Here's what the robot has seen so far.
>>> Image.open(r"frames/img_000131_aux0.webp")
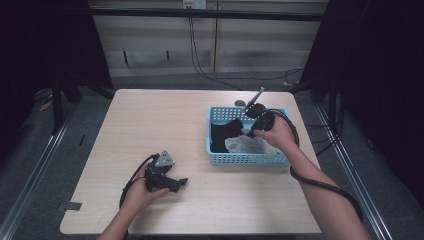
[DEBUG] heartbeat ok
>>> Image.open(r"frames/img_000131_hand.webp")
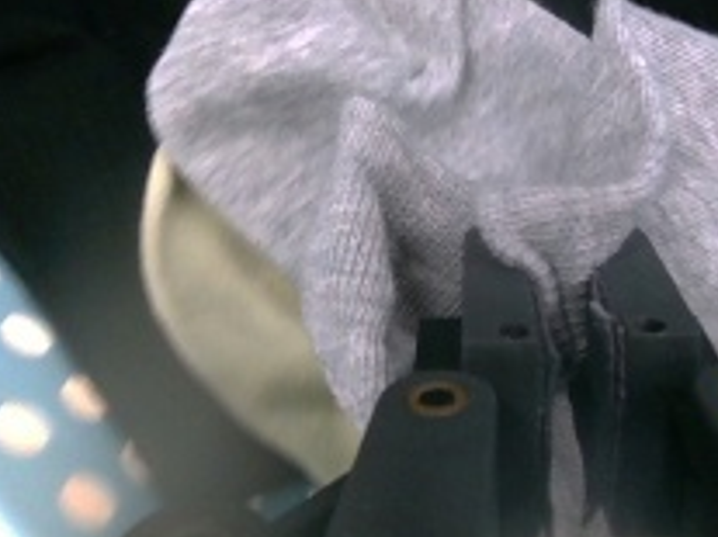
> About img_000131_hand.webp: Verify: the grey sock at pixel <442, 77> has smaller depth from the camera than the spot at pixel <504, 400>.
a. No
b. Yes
a
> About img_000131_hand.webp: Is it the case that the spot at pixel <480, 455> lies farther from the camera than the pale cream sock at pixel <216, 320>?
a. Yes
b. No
b
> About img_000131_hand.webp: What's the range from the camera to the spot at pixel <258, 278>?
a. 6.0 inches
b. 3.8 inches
a
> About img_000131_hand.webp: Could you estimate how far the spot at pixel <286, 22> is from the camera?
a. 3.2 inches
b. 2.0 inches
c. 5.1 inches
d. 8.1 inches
c
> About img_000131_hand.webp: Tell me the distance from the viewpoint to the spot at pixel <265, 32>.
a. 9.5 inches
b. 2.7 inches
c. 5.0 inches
c
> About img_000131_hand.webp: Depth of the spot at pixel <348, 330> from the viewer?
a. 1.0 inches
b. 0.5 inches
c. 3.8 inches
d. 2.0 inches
c
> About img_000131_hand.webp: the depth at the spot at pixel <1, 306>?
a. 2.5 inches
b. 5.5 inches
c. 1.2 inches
b
